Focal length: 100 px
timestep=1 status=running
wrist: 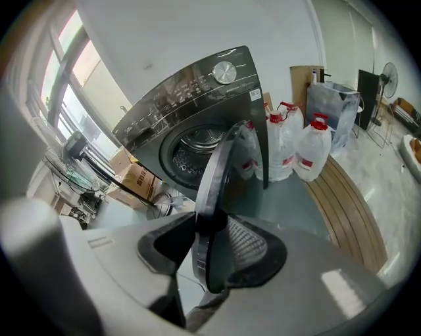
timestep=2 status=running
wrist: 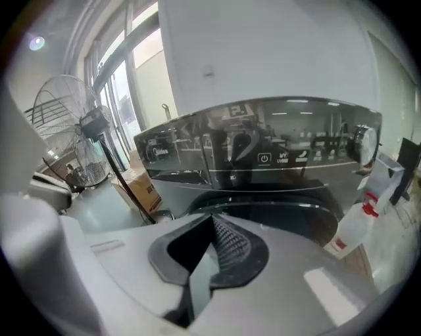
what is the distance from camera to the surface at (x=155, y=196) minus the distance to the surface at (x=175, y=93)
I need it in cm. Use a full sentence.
The extra depth of the surface at (x=155, y=196) over the surface at (x=175, y=93) is 32.6 centimetres.
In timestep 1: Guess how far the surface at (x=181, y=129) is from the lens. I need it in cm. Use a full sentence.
Along the camera's viewing axis, the surface at (x=181, y=129) is 33.4 centimetres out.
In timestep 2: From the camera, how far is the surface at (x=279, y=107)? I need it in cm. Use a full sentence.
The range from the camera to the surface at (x=279, y=107) is 9.5 centimetres.
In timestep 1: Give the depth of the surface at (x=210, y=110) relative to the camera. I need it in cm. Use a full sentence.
The distance from the camera to the surface at (x=210, y=110) is 29.6 centimetres.
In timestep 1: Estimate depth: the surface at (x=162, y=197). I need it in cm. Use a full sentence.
The range from the camera to the surface at (x=162, y=197) is 114.8 centimetres.
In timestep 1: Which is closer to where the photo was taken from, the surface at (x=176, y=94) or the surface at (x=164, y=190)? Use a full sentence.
Out of the surface at (x=176, y=94) and the surface at (x=164, y=190), closest to the camera is the surface at (x=176, y=94).
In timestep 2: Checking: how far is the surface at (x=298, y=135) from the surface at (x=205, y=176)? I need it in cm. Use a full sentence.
The Euclidean distance from the surface at (x=298, y=135) to the surface at (x=205, y=176) measures 15.9 centimetres.
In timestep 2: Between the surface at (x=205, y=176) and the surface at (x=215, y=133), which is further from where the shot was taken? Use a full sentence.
From the camera's viewpoint, the farther of the surface at (x=215, y=133) and the surface at (x=205, y=176) is the surface at (x=205, y=176).
